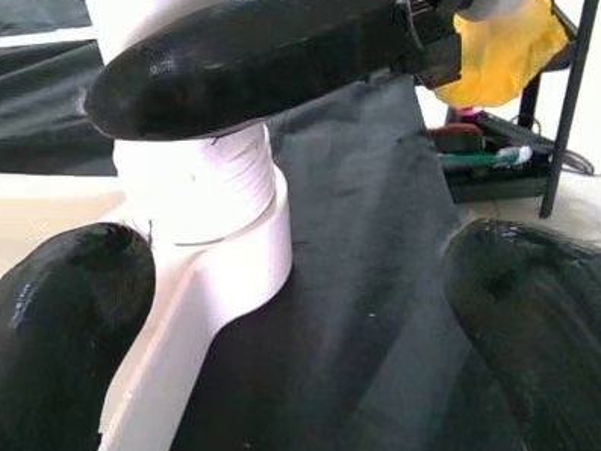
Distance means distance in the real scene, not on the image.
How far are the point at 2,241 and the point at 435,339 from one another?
0.15m

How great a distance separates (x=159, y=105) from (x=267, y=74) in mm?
22

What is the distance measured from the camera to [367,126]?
28.9 cm

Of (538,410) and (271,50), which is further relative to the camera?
(271,50)

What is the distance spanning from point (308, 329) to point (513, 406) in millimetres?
116

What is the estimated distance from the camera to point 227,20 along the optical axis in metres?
0.12

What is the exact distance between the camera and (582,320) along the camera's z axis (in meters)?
0.07

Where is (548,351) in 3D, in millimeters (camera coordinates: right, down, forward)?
(30, 15, 75)

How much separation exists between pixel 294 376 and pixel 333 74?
0.10 m

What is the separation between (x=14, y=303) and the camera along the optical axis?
2.66 inches

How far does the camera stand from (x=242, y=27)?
115mm

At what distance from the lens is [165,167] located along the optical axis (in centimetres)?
15.5

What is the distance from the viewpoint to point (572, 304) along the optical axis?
0.234 feet

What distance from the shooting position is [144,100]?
0.378 ft

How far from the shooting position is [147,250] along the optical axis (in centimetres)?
9.7

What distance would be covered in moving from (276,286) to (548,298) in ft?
0.44

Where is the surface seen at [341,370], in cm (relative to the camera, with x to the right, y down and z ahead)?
(1.2, 4.4, 18.4)

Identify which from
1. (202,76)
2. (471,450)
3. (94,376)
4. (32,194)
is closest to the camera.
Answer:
(94,376)

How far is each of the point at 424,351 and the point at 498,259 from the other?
0.10 m

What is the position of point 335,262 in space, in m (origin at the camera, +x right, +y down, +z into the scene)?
(0.012, 0.013, 0.219)

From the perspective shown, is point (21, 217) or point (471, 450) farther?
point (21, 217)

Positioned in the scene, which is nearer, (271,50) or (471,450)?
(271,50)

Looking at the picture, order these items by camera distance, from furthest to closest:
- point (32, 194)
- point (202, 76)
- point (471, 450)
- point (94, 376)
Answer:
point (32, 194) > point (471, 450) > point (202, 76) > point (94, 376)
